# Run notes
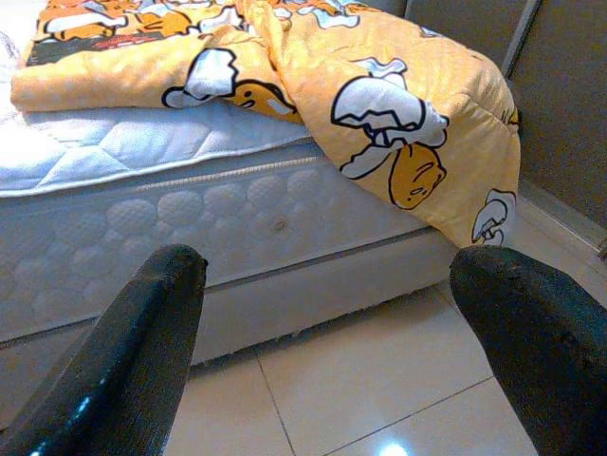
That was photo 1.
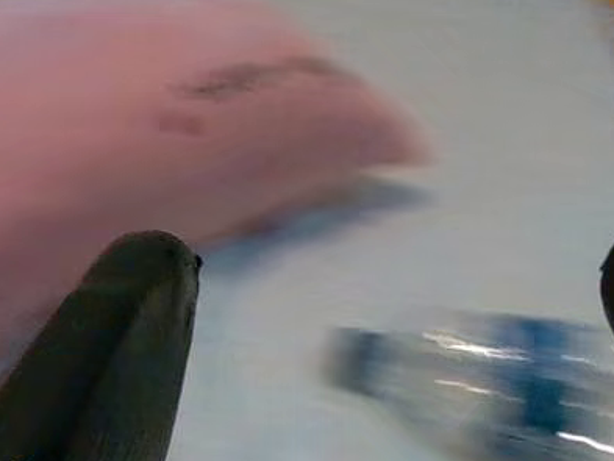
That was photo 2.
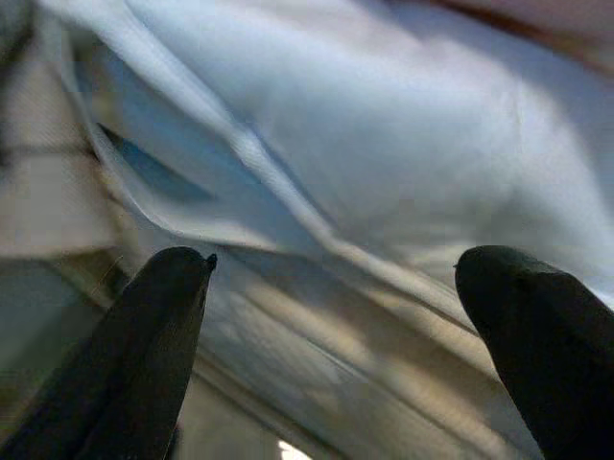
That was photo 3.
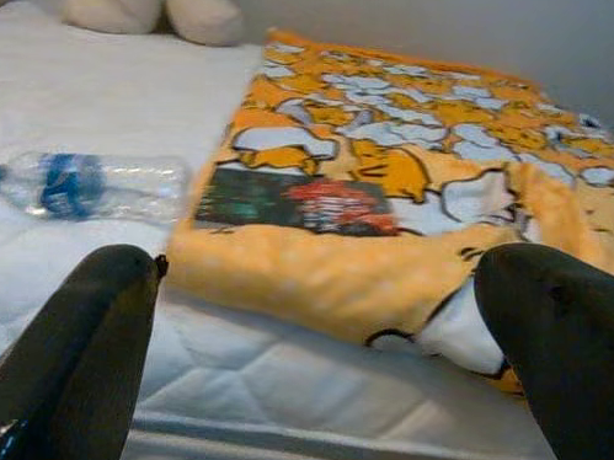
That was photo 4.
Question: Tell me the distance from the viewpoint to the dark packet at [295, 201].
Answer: Around 511 mm.

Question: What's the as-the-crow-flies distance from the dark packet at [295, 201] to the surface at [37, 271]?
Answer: Around 245 mm.

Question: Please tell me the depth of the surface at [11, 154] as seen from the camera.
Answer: Around 550 mm.

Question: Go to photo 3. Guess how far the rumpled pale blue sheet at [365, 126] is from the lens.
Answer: Around 97 mm.

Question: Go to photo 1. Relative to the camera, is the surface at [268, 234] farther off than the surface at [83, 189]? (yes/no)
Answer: Yes.

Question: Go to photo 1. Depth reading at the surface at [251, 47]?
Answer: Around 526 mm.

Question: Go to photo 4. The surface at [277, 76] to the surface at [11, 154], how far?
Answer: Around 580 mm.

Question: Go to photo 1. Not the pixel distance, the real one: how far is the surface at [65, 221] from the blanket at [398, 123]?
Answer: Around 454 mm.

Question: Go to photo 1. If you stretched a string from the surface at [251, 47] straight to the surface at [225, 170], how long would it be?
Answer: Around 172 mm.

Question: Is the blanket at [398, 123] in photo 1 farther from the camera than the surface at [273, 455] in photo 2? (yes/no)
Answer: Yes.

